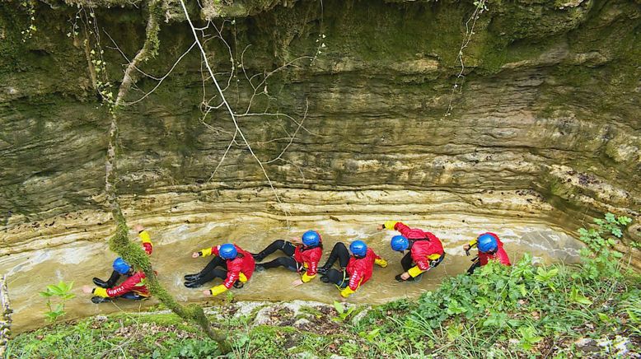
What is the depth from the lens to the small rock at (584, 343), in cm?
365.3
